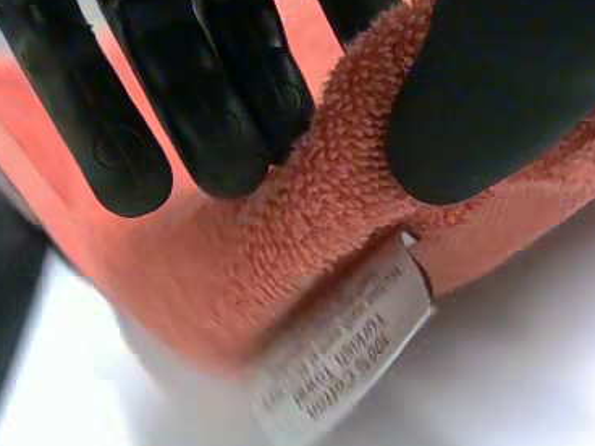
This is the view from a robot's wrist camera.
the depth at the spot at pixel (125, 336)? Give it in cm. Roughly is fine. 22 cm
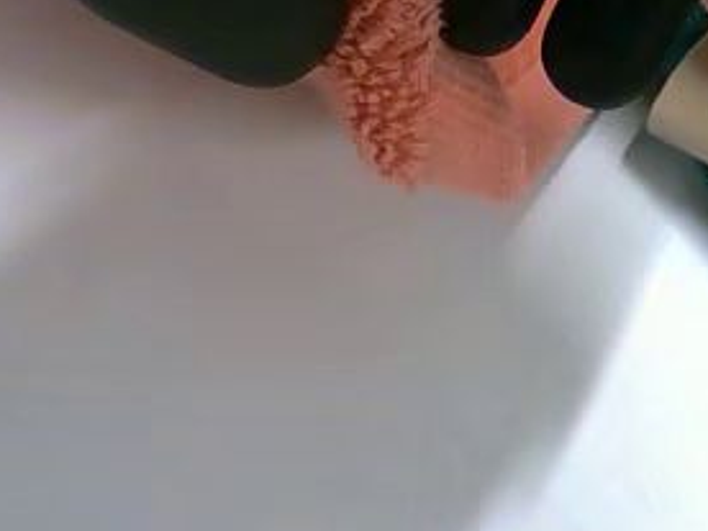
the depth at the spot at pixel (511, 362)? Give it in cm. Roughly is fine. 19 cm
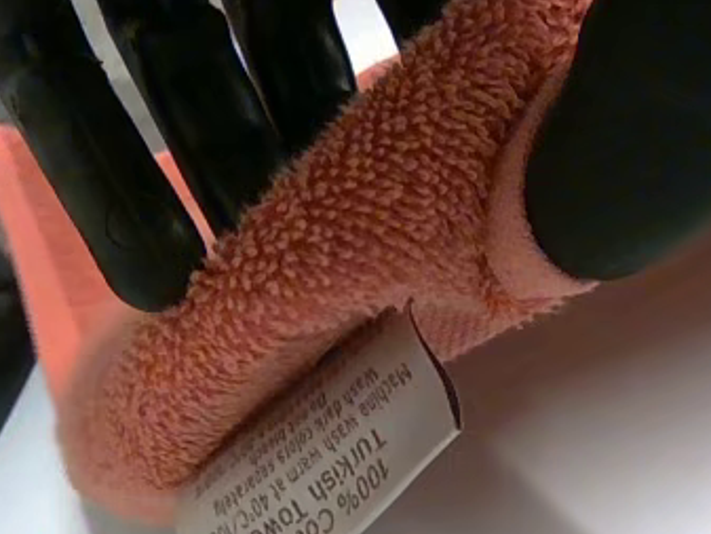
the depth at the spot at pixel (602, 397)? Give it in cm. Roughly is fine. 21 cm
